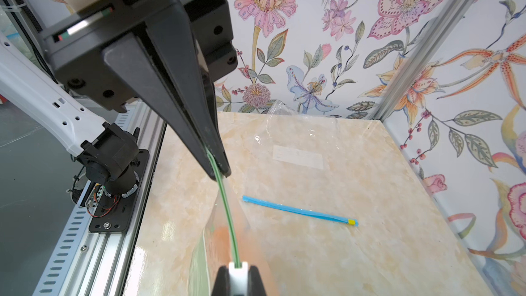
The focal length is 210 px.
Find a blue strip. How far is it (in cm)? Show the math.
Pixel: (328, 217)
Edges: (242, 198), (348, 221)
Apparent span = sqrt((348 - 242)**2 + (221 - 198)**2) = 108 px
Physical span ~ 24.2 cm
Depth = focal length * physical span / apparent span = 210 * 24.2 / 108 = 47.1 cm
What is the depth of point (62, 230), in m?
0.403
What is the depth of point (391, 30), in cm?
54.5
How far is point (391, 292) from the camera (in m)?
0.390
